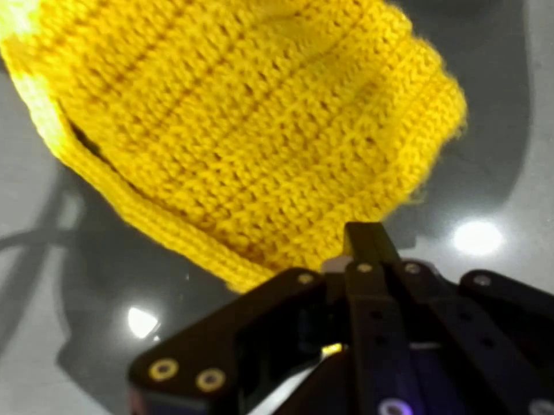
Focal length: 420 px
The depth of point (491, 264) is twenty-four centimetres.
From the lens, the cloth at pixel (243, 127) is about eighteen centimetres away.
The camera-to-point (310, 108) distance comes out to eighteen centimetres.
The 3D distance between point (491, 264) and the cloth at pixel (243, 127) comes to sixteen centimetres.
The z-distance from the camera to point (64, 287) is twenty-one centimetres.
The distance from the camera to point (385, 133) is nineteen centimetres.
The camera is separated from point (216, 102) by eighteen centimetres.
